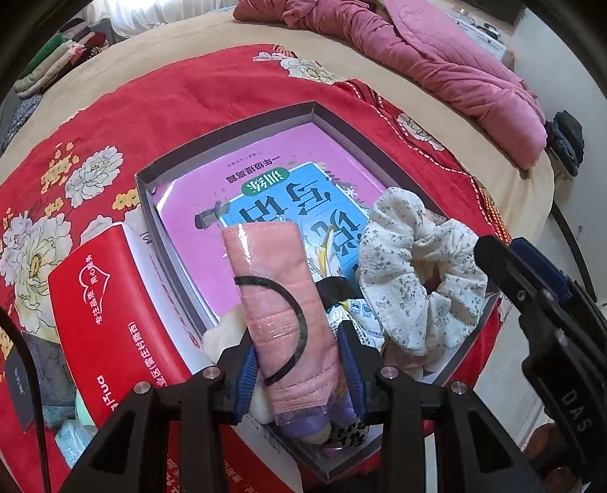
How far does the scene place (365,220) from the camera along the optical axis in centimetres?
21.8

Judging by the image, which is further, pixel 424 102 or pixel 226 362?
pixel 424 102

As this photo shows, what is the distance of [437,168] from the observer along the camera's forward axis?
273 mm

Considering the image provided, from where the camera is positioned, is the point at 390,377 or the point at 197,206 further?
the point at 197,206

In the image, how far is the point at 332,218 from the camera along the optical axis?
0.701 ft

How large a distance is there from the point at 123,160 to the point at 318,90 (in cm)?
28.8

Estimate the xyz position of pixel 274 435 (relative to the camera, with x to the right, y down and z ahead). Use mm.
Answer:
(-17, 108, 104)

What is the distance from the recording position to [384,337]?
0.424ft

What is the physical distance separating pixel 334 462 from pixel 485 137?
0.616 meters

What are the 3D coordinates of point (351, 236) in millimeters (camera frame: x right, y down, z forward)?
(43, -9, 208)

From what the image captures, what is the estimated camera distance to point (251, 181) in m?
0.222

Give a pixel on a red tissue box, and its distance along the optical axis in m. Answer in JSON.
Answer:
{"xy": [111, 305], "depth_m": 0.084}

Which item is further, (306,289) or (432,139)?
(432,139)

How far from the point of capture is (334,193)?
0.228 m

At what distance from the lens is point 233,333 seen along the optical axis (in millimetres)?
121

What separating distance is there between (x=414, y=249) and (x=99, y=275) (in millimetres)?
186

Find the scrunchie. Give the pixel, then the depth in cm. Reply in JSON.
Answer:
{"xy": [405, 274], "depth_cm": 13.3}

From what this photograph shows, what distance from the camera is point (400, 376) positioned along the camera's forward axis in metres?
0.068

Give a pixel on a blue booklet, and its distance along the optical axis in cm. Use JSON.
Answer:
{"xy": [289, 204], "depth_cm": 21.5}

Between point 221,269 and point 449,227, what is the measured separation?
172 mm

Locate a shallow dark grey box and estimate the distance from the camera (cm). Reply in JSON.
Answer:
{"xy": [227, 138], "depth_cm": 22.8}
